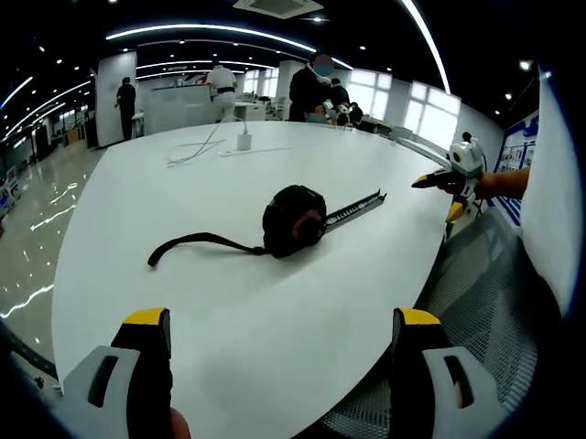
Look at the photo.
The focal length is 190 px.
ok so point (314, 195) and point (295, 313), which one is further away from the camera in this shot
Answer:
Point (314, 195)
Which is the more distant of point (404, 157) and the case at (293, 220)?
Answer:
Point (404, 157)
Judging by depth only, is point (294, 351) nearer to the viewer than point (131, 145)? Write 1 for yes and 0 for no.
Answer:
1
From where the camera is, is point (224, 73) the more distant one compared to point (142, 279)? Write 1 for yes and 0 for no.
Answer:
1
